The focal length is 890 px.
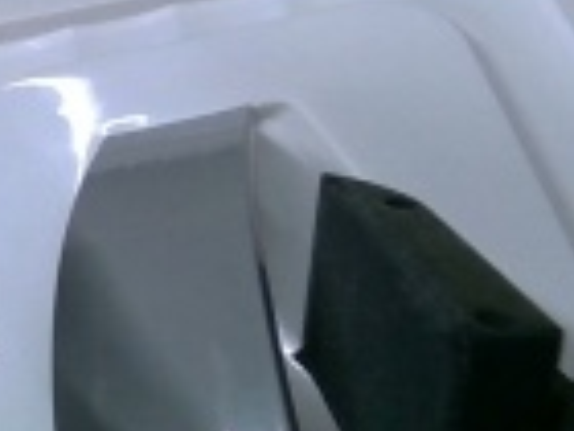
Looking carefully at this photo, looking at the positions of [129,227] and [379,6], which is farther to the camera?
[379,6]

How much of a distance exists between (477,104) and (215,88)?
1.90 inches

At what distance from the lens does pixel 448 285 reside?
0.265 ft

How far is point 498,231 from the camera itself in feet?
0.538

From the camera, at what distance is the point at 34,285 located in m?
0.156

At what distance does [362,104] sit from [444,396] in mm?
109

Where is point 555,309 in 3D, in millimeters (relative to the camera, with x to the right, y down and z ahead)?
(40, 14, 155)

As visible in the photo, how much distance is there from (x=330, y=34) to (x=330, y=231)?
0.305ft

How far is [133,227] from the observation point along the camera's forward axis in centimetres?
12.3

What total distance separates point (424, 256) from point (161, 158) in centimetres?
4.8

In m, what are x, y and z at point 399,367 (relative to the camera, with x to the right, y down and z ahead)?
(0.009, 0.013, 0.084)

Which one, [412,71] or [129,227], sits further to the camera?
[412,71]

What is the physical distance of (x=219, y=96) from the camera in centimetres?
17.9

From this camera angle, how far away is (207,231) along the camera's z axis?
11.1 cm

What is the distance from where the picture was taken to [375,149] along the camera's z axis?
0.176 m

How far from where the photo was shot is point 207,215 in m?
0.113

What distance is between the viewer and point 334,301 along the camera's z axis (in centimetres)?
10.1

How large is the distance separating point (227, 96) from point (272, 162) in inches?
0.66

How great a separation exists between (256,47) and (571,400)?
12.3cm

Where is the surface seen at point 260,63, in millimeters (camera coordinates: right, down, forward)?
(-6, -31, 184)
